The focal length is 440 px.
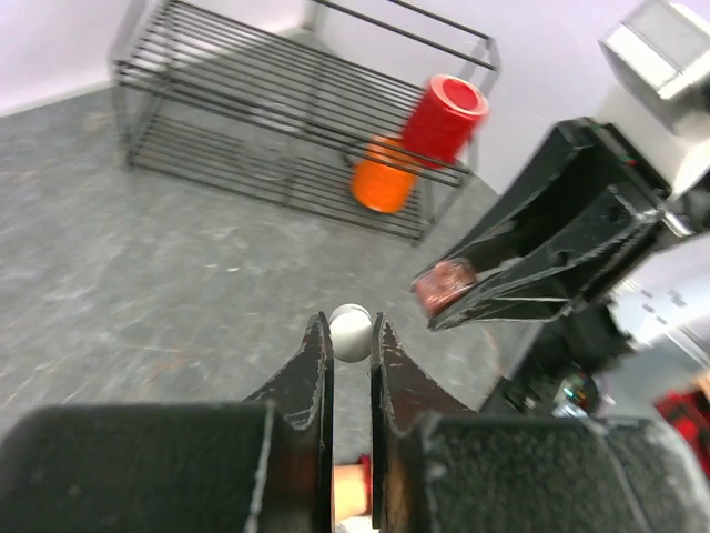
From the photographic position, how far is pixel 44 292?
1.527 ft

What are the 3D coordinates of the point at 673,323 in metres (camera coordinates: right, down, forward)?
(0.350, 0.062, 0.481)

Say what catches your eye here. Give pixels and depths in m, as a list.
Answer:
- orange cup (383, 187): 0.637 m
- white cap (351, 331): 0.137 m

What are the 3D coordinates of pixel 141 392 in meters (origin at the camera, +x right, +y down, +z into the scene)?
(-0.229, 0.129, 0.448)

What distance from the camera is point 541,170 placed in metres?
0.22

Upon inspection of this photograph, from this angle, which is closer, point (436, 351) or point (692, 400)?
point (436, 351)

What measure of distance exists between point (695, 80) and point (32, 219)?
609 millimetres

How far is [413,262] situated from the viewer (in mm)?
664

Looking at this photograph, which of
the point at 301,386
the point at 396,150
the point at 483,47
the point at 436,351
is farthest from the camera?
the point at 483,47

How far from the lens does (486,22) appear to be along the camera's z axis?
73.3 centimetres

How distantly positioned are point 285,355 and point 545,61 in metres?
0.62

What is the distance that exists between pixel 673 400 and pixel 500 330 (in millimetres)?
307

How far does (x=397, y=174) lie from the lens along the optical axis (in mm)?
618

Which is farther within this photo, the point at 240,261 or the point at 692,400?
the point at 692,400

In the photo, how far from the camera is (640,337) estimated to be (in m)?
0.50

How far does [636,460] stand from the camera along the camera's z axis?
0.106 ft

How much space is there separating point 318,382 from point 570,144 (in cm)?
18.0

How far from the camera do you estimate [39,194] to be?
20.38 inches
